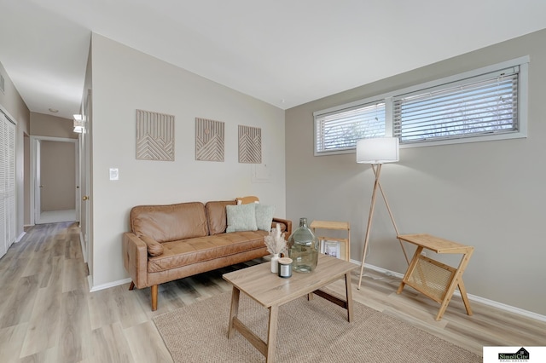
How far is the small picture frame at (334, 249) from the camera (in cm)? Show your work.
Opposite edges: (320, 249), (345, 249)
Physical span ≈ 33.2 cm
Span in the image = 345 − 320 = 25 px
Focal length ≈ 240 px
Depth = focal length × physical span ÷ span in the image = 240 × 33.2 ÷ 25 = 318.7 cm
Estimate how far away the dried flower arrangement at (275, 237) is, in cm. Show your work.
Opposite edges: (277, 223), (277, 255)
Physical span ≈ 24.9 cm
Span in the image = 255 − 223 = 32 px
Depth = focal length × physical span ÷ span in the image = 240 × 24.9 ÷ 32 = 186.8 cm
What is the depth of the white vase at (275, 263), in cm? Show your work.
Opposite edges: (275, 253), (273, 273)
Physical span ≈ 15.5 cm
Span in the image = √((275 − 273)² + (273 − 253)²) = 20 px
Depth = focal length × physical span ÷ span in the image = 240 × 15.5 ÷ 20 = 186.0 cm
